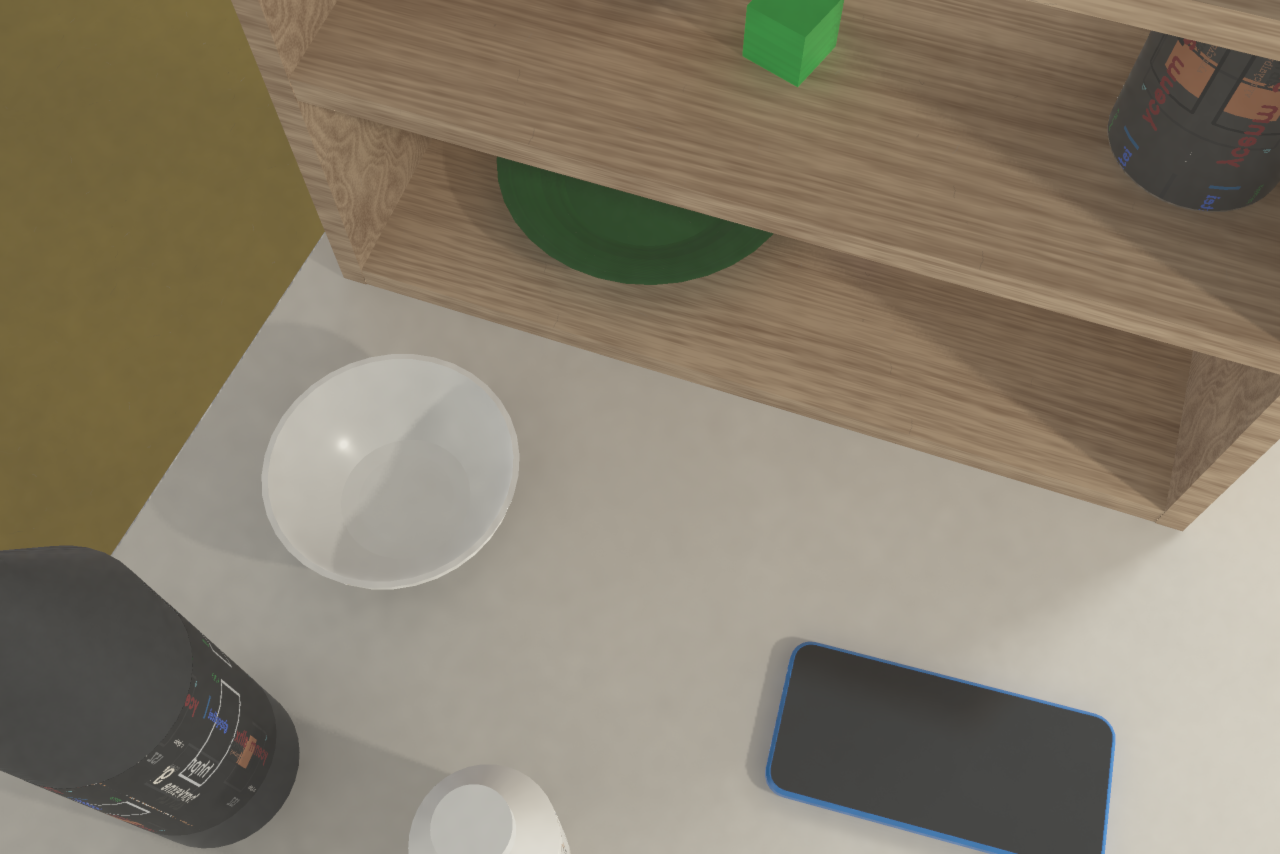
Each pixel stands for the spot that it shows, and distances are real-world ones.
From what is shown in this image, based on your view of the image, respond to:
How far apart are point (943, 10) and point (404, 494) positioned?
1.155 ft

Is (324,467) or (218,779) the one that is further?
(324,467)

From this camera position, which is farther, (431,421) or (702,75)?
(431,421)

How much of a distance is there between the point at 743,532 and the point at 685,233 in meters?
0.18

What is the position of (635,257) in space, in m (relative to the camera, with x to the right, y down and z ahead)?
(-0.002, -0.093, 0.670)

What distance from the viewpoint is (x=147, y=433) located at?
140.1 centimetres

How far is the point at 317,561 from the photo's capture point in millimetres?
583

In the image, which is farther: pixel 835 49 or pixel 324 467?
pixel 324 467

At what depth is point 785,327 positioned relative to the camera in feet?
2.17

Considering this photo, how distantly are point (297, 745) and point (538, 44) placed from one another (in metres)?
0.34

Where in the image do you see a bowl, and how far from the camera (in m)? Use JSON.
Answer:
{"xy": [390, 471], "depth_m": 0.635}

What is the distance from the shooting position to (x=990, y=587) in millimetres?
608

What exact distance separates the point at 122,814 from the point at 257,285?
110.2 cm

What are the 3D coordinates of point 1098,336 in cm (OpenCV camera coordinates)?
(24.7, -4.9, 65.6)

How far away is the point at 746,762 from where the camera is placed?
571 millimetres

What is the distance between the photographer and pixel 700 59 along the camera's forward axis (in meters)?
0.55

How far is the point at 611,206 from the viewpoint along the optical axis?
2.273 feet

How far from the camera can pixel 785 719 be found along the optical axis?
1.876ft
